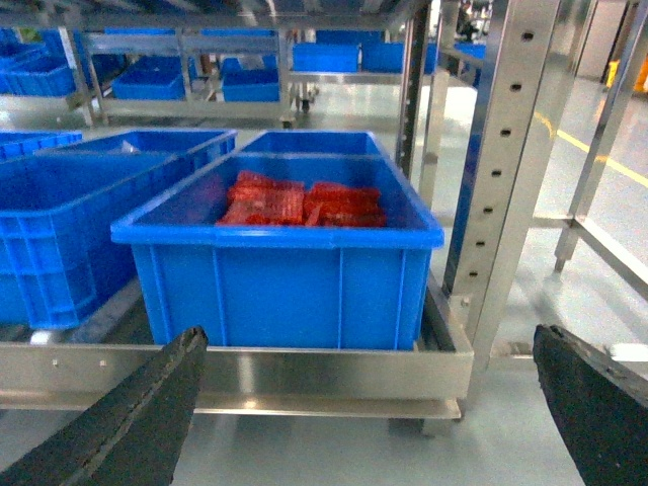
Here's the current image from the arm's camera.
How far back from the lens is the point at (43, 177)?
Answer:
0.875m
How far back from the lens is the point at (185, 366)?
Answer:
0.086m
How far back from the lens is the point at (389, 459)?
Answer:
0.737m
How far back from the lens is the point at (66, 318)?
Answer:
0.528m
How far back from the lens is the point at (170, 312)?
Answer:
0.466m
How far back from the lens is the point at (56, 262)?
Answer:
0.498m
